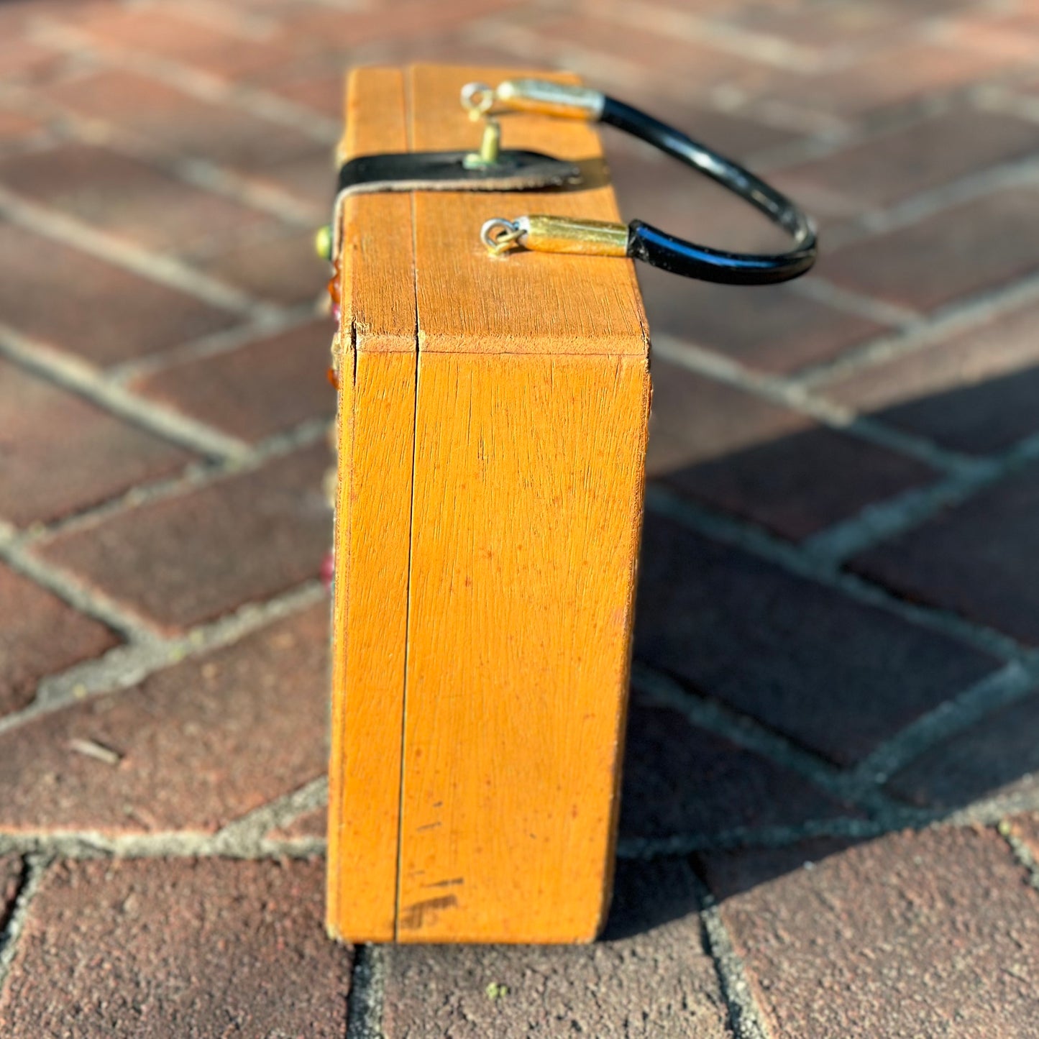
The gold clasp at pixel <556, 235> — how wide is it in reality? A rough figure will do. I'd put it at 10 mm.
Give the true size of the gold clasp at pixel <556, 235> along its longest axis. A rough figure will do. Roughly 43 mm at its longest.
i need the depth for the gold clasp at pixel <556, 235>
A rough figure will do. Roughly 654 mm.
